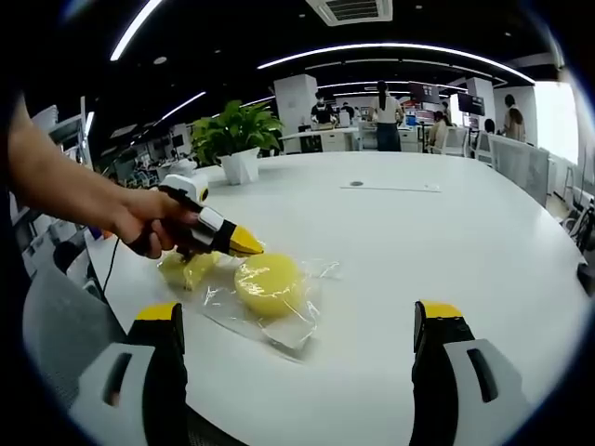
Measured from the camera, the point at (279, 82) is 15 ft away.
The camera's distance to the point at (451, 142) comes out to 6 ft.
The camera sees the point at (313, 132) at a depth of 11 ft.
